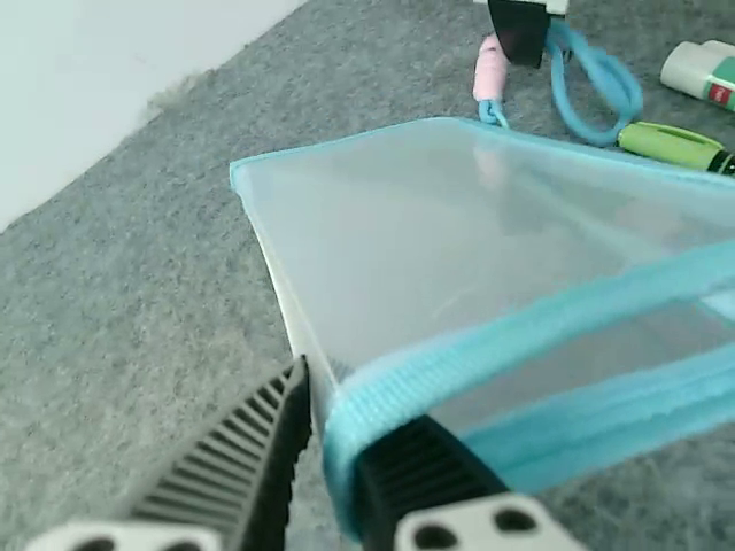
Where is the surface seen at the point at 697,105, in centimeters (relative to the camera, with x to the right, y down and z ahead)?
(13.3, -6.5, 20.4)

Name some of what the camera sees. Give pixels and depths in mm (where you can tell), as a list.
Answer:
- green pen (672,140): 192 mm
- glue stick (708,64)

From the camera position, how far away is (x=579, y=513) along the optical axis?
15.8cm

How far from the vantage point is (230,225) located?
300mm

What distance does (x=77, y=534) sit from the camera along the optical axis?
2.74 inches

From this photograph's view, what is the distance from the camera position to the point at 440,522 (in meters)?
0.066

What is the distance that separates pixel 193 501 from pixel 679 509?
14.6 cm

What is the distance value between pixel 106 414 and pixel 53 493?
40 millimetres

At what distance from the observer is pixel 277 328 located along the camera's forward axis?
25.0 centimetres

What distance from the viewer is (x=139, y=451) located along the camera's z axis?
0.796 ft

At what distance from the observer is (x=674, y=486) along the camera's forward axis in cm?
15.5

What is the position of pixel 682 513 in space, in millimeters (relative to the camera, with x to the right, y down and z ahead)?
(94, 71, 152)

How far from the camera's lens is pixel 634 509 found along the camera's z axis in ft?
0.508
